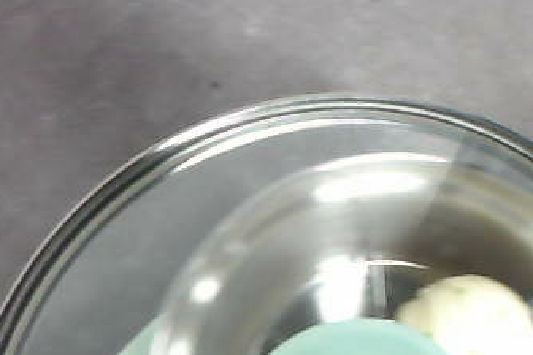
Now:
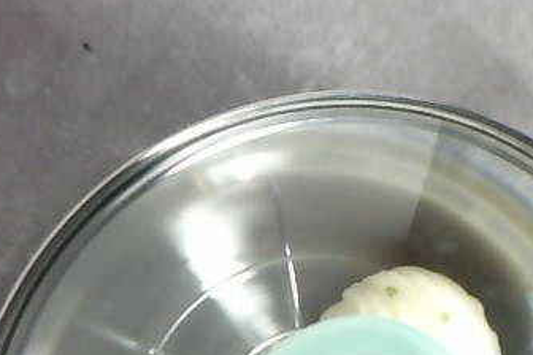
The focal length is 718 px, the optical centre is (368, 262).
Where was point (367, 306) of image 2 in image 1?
[439, 298]
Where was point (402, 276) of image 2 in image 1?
[469, 277]
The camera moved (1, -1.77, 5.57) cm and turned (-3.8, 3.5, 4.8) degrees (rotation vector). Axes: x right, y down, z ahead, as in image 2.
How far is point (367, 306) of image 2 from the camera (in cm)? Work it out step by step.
In image 1: (439, 298)
Lens distortion: small
Without the rotation = (439, 298) rotated by (3.8, -3.5, -4.8) degrees = (396, 246)
Disparity in y = 246 − 306 = -60 px
Pixels from centre = 246 − 262 = -16 px
Depth = (focal length × move down − pixels from centre × move ahead) / disparity = (718 × (-1.77) − (-16) × 5.57) / (-60) = (-1270.86 − (-89.12)) / (-60) = -1181.74 / (-60) = 19.7 cm
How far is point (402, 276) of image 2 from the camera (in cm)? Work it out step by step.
In image 1: (469, 277)
Lens distortion: small
Without the rotation = (469, 277) rotated by (3.8, -3.5, -4.8) degrees = (424, 223)
Disparity in y = 223 − 276 = -53 px
Pixels from centre = 223 − 262 = -39 px
Depth = (focal length × move down − pixels from centre × move ahead) / disparity = (718 × (-1.77) − (-39) × 5.57) / (-53) = (-1270.86 − (-217.23)) / (-53) = -1053.63 / (-53) = 19.9 cm
